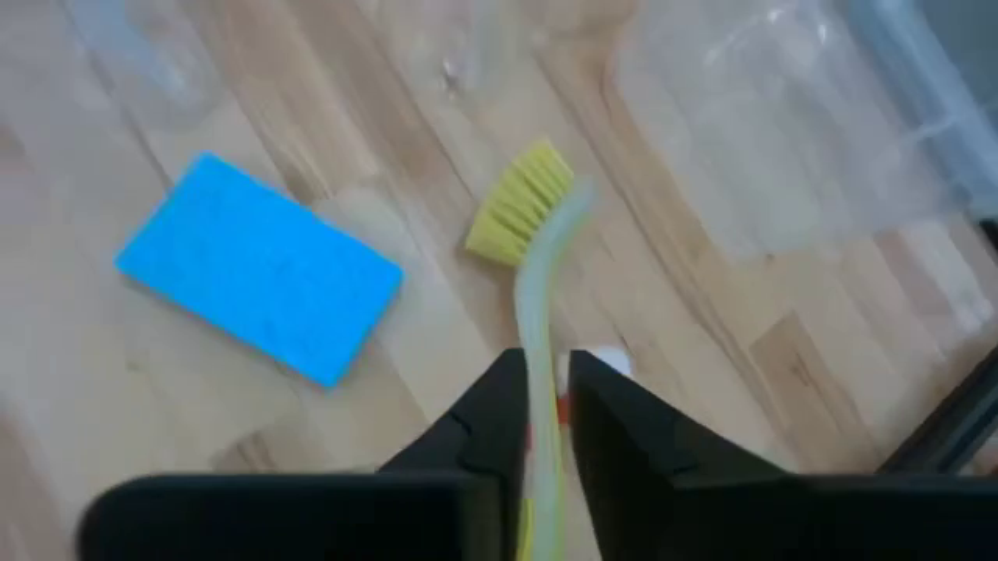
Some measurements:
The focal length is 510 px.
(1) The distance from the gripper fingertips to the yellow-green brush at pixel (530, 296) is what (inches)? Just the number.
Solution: 6.5
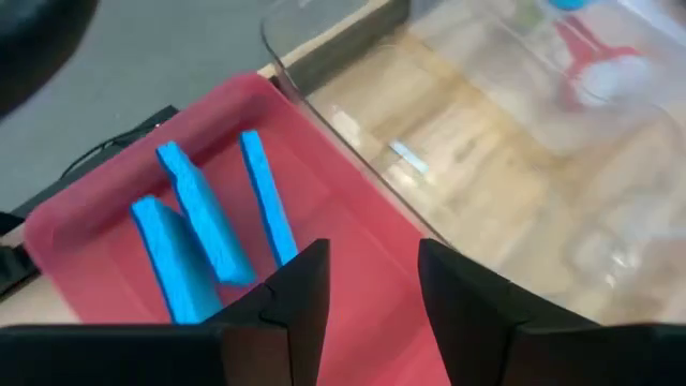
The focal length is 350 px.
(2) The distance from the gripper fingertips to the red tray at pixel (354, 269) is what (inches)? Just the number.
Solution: 6.9
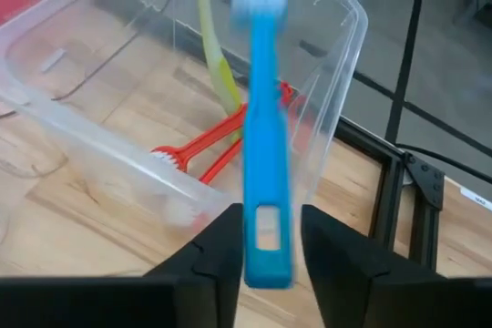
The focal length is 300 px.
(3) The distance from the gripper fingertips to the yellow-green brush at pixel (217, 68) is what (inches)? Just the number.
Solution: 8.3
